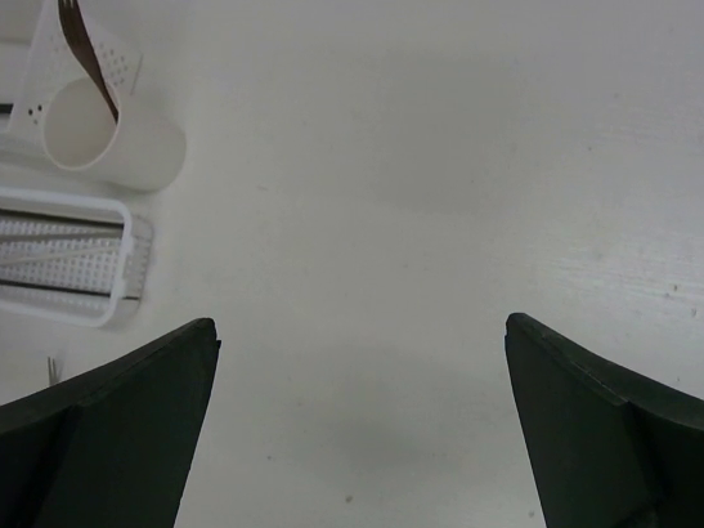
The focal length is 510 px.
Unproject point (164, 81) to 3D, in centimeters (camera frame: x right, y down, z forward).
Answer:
(-17.4, -16.9, 47.8)

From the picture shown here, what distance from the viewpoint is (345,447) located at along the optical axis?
380mm

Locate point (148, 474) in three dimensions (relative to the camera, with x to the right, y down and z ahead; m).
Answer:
(-0.042, 0.044, 0.107)

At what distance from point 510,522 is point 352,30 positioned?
39.2cm

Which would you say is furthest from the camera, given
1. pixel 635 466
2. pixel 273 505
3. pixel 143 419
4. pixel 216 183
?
pixel 216 183

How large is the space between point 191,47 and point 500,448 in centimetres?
43.1

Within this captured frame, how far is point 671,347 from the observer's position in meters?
0.317

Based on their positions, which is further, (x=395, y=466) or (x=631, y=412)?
(x=395, y=466)

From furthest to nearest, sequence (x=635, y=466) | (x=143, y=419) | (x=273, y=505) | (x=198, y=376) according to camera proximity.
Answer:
(x=273, y=505)
(x=198, y=376)
(x=143, y=419)
(x=635, y=466)

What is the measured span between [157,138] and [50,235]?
0.542 feet

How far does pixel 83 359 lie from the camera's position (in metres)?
0.470

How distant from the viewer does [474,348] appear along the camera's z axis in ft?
1.173

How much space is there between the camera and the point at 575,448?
0.309 feet

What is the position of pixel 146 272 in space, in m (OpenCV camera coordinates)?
(-0.182, 0.007, 0.458)

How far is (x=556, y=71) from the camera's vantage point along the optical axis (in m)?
0.361

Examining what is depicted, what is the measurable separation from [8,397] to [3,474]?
20.41 inches

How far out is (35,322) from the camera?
19.39 inches

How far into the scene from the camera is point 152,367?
0.359 ft

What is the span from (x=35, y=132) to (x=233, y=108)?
0.154 meters

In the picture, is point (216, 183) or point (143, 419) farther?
point (216, 183)

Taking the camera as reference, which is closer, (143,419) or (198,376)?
(143,419)

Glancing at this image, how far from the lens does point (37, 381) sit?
484mm

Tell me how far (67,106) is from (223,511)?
0.346 metres
